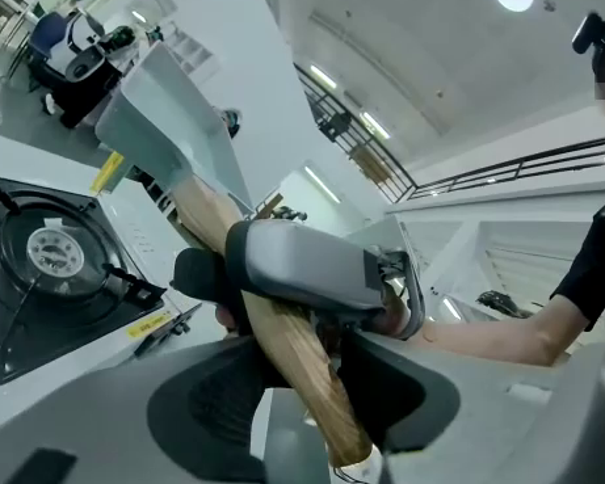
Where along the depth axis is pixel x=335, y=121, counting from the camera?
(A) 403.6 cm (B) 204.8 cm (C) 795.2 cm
A
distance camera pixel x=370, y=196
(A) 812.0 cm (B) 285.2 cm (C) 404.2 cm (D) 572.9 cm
C
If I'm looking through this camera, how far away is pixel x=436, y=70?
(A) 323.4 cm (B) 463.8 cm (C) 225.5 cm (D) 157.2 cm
A
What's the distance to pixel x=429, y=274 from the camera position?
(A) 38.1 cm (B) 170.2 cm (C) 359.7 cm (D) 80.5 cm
B
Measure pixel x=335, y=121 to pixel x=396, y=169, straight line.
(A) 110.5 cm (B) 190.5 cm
B
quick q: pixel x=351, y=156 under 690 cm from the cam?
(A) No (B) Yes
B
